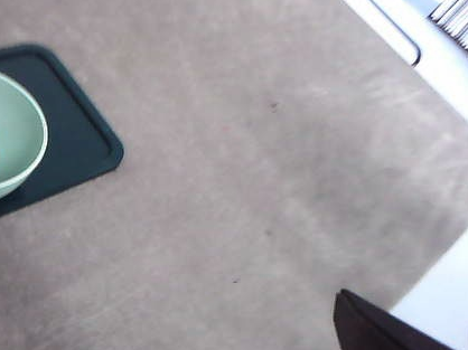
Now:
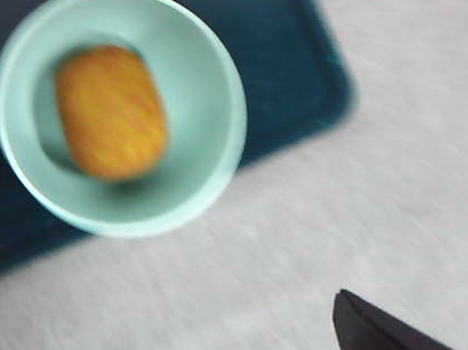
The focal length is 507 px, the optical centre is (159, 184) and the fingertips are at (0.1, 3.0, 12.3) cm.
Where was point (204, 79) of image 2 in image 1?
[22, 123]
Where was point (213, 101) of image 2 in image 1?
[29, 134]
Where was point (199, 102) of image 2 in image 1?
[20, 138]
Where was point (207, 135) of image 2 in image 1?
[27, 153]
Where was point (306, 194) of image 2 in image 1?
[102, 207]
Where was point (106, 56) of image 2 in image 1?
out of view
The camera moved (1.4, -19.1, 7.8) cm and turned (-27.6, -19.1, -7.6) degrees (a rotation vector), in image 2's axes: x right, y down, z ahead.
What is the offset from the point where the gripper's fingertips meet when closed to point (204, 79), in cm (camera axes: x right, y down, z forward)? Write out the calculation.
Match in image 1: (22, 123)
Lens distortion: small
With the camera's turn undone = (22, 123) rotated by (27.6, 19.1, 7.6) degrees = (217, -168)
Parallax in y = -168 - 79 = -247 px
Pixels from centre = -168 - 184 = -352 px
Depth = (focal length * move down - pixels from centre * move ahead) / parallax = (507 * (-19.1) - (-352) * 7.8) / (-247) = (-9683.7 - (-2745.6)) / (-247) = -6938.1 / (-247) = 28.1 cm
Right of the camera = (x - centre x) * depth / focal length = (204 - 159) * 28.1 / 507 = 2.5 cm
Down from the camera = (y - centre y) * depth / focal length = (79 - 184) * 28.1 / 507 = -5.8 cm
From the fingertips = (right, down, depth) - fingertips = (2.5, -5.8, 28.1) - (0.1, 3.0, 12.3) = (2.4, -8.8, 15.8) cm
Between the fingers? no
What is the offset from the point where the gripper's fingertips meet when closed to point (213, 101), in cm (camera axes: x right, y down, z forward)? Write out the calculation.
Match in image 1: (29, 134)
Lens distortion: small
With the camera's turn undone = (29, 134) rotated by (27.6, 19.1, 7.6) degrees = (223, -153)
Parallax in y = -153 - 101 = -254 px
Pixels from centre = -153 - 184 = -337 px
Depth = (focal length * move down - pixels from centre * move ahead) / parallax = (507 * (-19.1) - (-337) * 7.8) / (-254) = (-9683.7 - (-2628.6)) / (-254) = -7055.1 / (-254) = 27.8 cm
Right of the camera = (x - centre x) * depth / focal length = (213 - 159) * 27.8 / 507 = 3.0 cm
Down from the camera = (y - centre y) * depth / focal length = (101 - 184) * 27.8 / 507 = -4.6 cm
From the fingertips = (right, down, depth) - fingertips = (3.0, -4.6, 27.8) - (0.1, 3.0, 12.3) = (2.9, -7.6, 15.5) cm
Between the fingers? no
